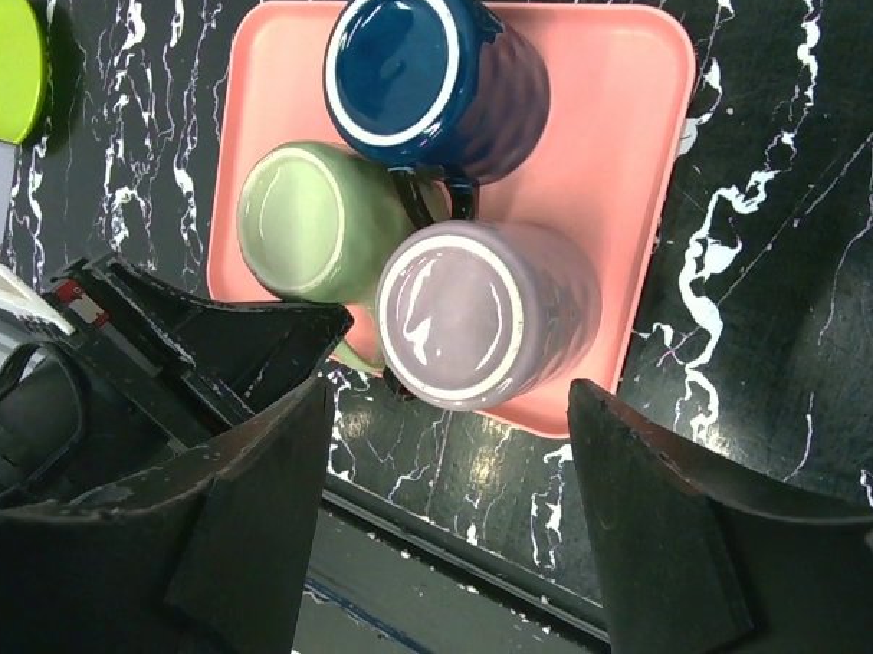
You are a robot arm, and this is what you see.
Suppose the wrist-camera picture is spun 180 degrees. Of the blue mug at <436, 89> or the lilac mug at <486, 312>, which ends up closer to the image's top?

The lilac mug.

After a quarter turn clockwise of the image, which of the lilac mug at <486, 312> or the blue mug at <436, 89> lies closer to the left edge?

The lilac mug.

